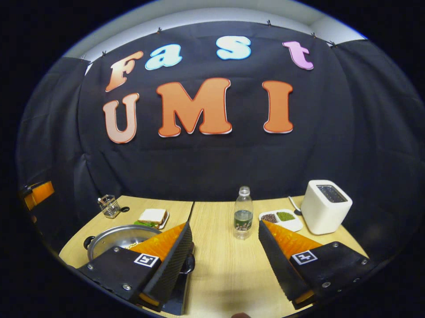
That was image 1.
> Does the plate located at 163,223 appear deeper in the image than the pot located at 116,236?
Yep
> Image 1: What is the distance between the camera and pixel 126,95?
0.561 m
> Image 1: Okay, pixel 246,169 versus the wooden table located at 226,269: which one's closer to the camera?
The wooden table located at 226,269
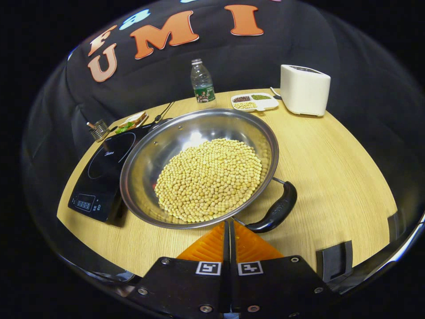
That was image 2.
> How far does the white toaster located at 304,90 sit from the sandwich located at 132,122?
0.584 m
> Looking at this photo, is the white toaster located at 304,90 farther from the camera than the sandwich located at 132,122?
Nope
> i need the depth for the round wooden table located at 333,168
0.188 m
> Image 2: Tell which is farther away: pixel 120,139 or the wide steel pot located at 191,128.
Pixel 120,139
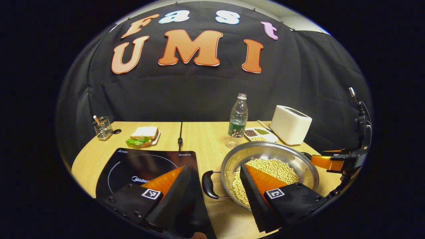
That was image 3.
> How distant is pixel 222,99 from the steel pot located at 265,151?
0.465 m
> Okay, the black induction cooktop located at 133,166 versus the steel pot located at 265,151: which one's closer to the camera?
The black induction cooktop
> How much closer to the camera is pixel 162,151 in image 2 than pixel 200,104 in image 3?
0.388 m
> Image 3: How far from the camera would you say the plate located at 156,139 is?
0.404 m
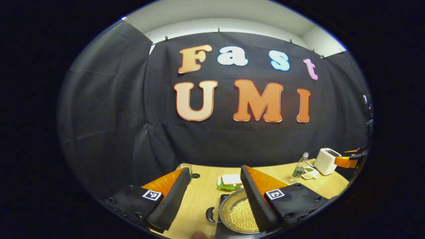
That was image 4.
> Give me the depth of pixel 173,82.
0.756 m
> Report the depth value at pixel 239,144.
0.713 m
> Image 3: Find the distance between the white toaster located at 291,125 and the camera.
0.404 m
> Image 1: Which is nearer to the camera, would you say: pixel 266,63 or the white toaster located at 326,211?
The white toaster located at 326,211
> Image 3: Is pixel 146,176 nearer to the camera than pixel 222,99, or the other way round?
Pixel 146,176
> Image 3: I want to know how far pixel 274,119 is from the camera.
0.550 m
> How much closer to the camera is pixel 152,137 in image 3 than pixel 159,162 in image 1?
0.299 m
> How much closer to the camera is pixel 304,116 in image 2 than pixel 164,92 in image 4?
0.448 m
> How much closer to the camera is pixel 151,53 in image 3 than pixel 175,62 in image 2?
0.074 m
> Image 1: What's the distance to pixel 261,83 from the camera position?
0.533 m
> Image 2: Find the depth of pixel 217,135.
0.284 m
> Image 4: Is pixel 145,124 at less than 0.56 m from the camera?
Nope
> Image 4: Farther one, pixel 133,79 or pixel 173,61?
Pixel 173,61
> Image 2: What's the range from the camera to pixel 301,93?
0.278 m
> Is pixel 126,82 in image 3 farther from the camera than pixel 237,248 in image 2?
Yep
